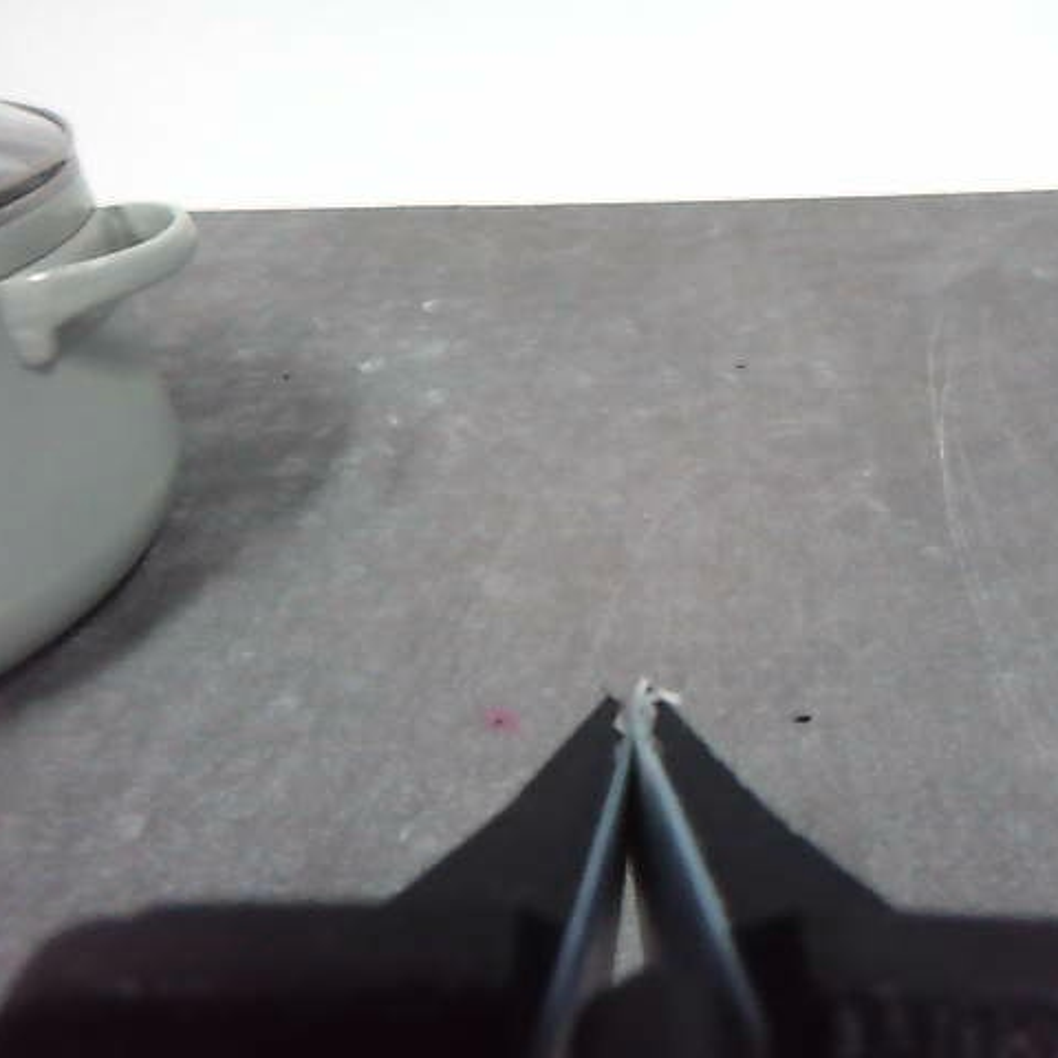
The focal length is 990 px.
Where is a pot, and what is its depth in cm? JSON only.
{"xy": [29, 422], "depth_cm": 27.9}
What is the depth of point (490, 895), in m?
0.079
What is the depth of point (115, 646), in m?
0.322
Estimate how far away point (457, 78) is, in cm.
67.1
